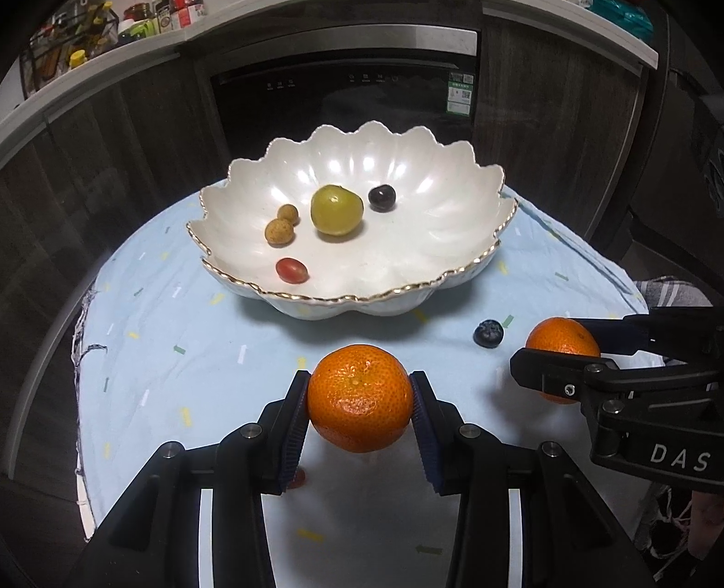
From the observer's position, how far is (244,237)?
0.253m

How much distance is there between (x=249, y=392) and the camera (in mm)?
175

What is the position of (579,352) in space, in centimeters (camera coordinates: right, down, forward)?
(10.3, 2.6, 10.2)

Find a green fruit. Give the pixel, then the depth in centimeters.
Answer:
(337, 210), 23.5 centimeters

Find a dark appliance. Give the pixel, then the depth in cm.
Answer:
(345, 99), 46.5 cm

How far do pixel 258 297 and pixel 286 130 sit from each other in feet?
1.807

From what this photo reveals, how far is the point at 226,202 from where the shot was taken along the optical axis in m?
0.251

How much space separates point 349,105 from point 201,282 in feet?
1.478

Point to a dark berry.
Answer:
(382, 197)

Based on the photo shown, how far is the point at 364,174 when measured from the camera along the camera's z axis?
0.322 metres

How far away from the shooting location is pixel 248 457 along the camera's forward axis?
64 millimetres

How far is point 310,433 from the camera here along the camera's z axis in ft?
0.517

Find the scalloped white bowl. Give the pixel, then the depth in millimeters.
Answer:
[455, 279], 167 millimeters

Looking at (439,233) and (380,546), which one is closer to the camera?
(380,546)

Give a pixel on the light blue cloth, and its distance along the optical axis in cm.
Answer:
(179, 343), 20.1 cm

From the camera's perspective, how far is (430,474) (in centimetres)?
7.2

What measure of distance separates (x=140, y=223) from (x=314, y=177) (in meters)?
0.462

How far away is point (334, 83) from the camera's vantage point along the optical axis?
0.441 m

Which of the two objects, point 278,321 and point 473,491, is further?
point 278,321

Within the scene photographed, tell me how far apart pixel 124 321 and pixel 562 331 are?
0.362m

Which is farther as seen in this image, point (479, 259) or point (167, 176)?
point (167, 176)

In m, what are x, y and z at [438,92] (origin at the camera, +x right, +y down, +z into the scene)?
(0.137, -0.365, 0.401)

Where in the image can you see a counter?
(111, 72)
